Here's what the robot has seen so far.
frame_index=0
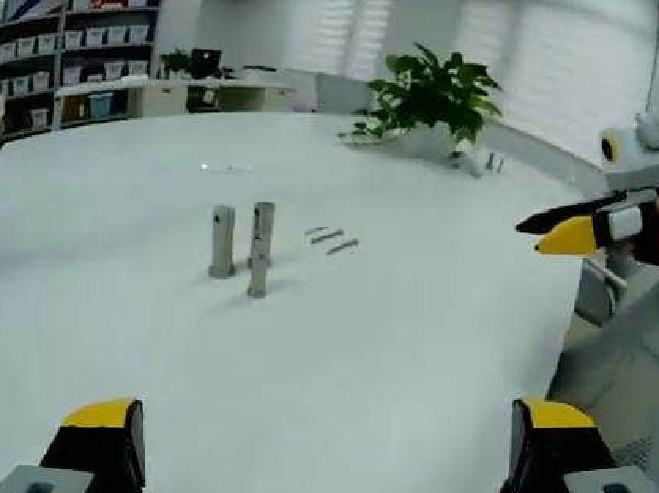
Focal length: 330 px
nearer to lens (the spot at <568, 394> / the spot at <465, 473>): the spot at <465, 473>
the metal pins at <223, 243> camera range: 28.1 centimetres
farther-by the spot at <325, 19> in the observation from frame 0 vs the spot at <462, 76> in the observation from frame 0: 237.4 centimetres
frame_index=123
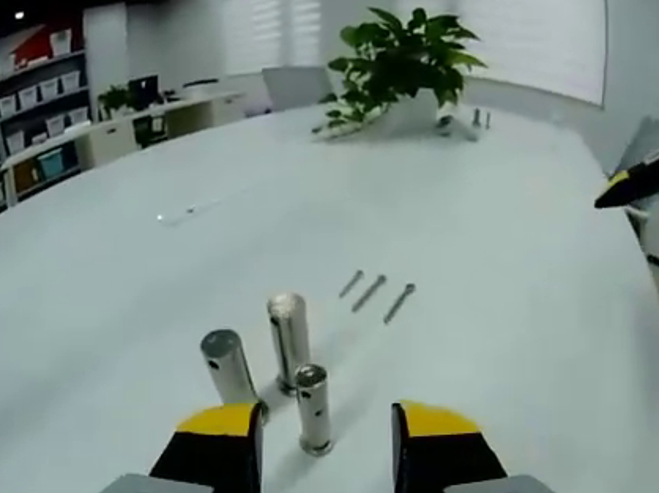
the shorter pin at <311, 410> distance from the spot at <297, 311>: 5.0 centimetres
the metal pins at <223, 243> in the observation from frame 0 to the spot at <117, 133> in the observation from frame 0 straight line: 69.9 centimetres
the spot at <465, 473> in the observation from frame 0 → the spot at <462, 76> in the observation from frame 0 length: 101.7 centimetres
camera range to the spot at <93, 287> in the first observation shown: 24.7 centimetres
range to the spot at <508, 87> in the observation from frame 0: 209.1 centimetres
